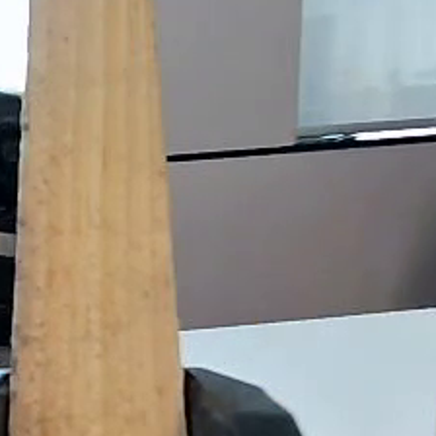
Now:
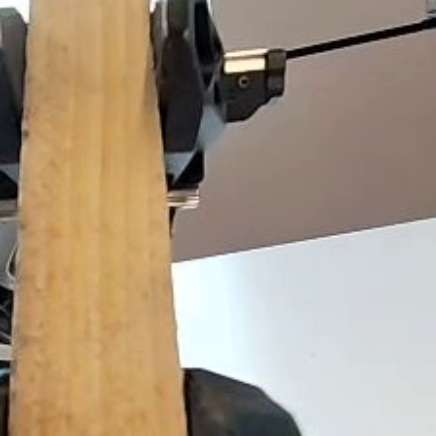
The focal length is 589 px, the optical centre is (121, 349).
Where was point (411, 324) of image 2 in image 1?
hidden
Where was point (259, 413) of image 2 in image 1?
on the gripper
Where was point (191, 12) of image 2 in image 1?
moved
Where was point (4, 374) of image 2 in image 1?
on the gripper
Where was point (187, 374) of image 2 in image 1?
on the gripper
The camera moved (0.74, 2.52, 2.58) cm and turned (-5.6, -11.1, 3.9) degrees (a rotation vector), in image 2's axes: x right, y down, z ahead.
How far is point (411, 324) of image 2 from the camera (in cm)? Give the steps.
In image 1: hidden, so can't triangulate
Estimated depth ≈ 56.3 cm
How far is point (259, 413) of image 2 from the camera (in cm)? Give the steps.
In image 1: it moves with the camera, so can't triangulate
Estimated depth ≈ 7.6 cm
